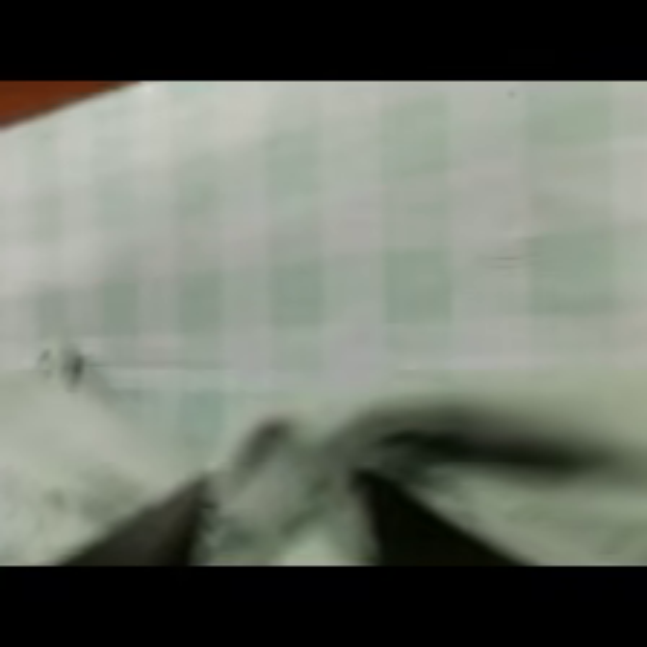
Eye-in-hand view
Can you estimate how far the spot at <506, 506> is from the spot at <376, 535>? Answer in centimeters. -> 18.9 cm.
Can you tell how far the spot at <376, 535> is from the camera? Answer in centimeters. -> 17.5 cm.
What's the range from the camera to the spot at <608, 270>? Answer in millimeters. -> 314 mm.
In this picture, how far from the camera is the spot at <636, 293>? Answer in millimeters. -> 308 mm.
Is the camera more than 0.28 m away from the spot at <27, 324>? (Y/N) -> Y.
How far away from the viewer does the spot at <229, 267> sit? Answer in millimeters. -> 438 mm.
